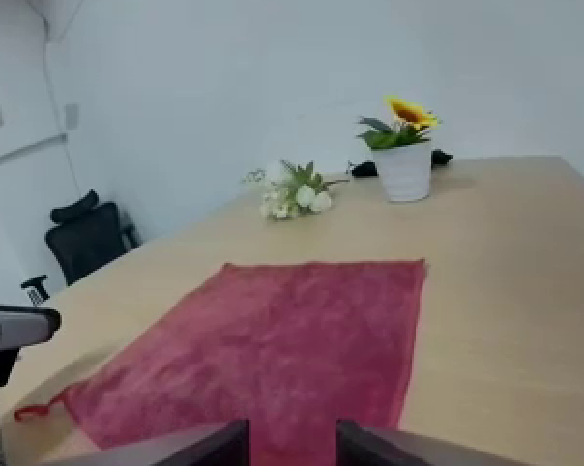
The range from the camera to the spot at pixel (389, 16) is 70.3 cm.
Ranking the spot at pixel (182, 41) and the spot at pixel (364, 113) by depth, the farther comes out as the spot at pixel (182, 41).
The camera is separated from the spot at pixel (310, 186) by 56.9 cm.
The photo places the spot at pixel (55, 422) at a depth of 18.6 cm.
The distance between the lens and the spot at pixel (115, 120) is 155.6 cm.
